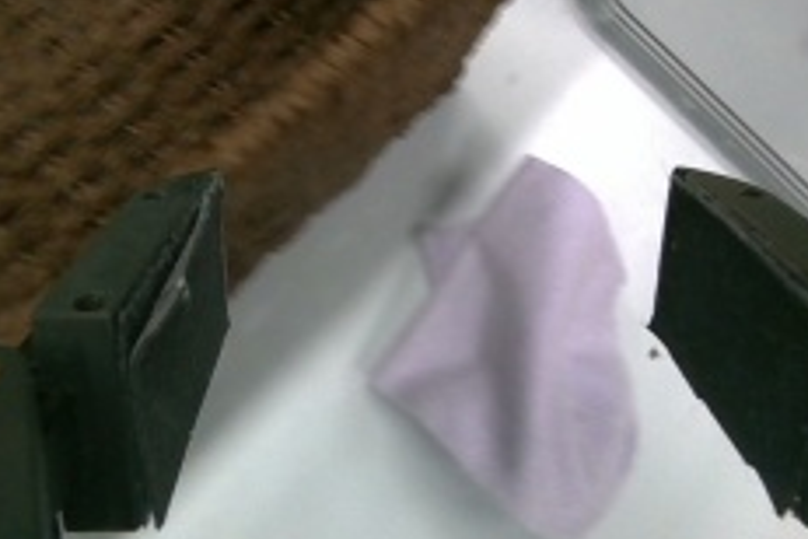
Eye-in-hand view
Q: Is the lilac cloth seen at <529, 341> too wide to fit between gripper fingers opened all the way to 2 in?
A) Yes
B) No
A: A
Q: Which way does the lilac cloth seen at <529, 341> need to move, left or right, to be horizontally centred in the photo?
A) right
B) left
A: B
